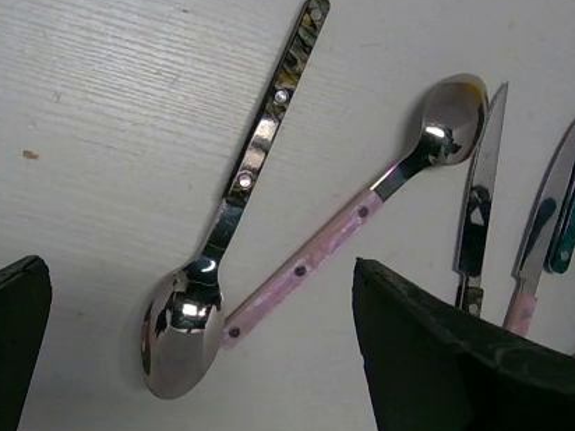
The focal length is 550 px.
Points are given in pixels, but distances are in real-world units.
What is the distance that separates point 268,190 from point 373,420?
0.481 ft

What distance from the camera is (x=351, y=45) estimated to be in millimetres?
294

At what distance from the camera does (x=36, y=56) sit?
0.24 metres

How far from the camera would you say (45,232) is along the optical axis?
0.24m

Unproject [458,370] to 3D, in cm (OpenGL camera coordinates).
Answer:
(2.5, -2.3, -8.6)

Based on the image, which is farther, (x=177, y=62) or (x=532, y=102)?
(x=532, y=102)

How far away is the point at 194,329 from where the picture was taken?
247mm

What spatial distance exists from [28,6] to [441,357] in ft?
0.76

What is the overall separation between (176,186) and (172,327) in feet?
0.22

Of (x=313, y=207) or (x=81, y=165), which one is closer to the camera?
(x=81, y=165)

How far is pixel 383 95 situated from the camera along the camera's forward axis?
0.998 ft

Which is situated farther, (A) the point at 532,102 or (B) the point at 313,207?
(A) the point at 532,102

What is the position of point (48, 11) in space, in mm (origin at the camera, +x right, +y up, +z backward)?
(-109, 93, -236)

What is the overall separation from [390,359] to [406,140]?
0.21 m

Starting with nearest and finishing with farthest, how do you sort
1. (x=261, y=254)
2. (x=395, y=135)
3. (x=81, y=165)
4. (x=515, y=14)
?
(x=81, y=165), (x=261, y=254), (x=395, y=135), (x=515, y=14)

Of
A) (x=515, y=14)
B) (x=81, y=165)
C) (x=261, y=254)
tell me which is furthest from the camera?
(x=515, y=14)

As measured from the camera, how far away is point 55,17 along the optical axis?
0.24m

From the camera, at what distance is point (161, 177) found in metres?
0.26

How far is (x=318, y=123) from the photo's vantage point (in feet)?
0.96

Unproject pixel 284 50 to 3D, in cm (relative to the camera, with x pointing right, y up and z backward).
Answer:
(-0.2, 8.4, -28.0)

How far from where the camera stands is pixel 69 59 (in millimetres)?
241

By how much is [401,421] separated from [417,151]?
8.25 inches

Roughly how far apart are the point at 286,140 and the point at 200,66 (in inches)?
2.28
